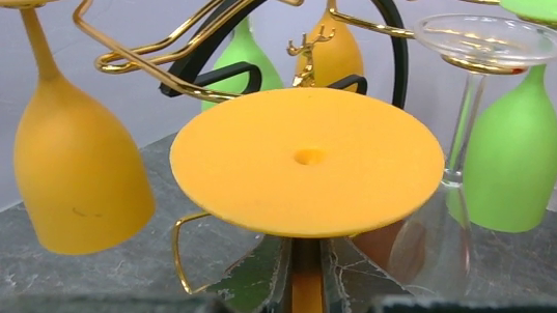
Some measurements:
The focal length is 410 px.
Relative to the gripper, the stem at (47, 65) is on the left.
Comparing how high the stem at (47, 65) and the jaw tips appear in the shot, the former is higher.
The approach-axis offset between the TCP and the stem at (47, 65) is 11.8 cm.
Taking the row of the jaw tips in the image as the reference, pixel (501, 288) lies below it.
